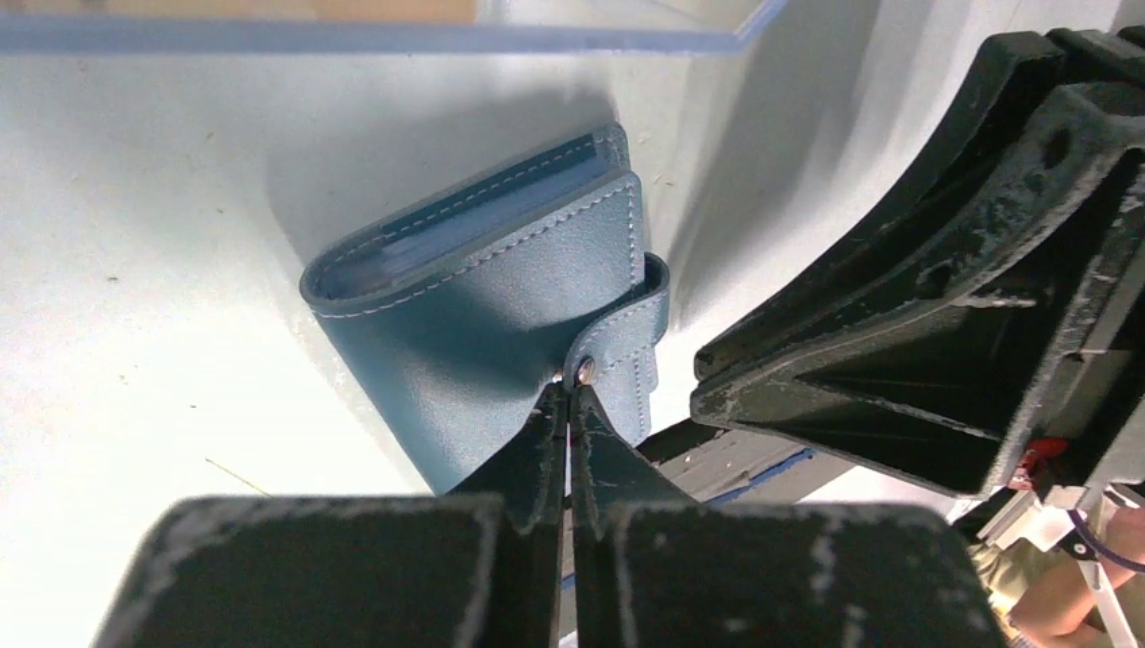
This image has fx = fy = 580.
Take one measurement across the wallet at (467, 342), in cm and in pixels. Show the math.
True size ≈ 8.1 cm
Edge pixels: (360, 384), (666, 267)
Size in the image = √((666 − 360)² + (384 − 267)²) = 328 px
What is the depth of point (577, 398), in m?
0.132
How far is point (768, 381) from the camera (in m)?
0.163
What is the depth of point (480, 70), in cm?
11.2
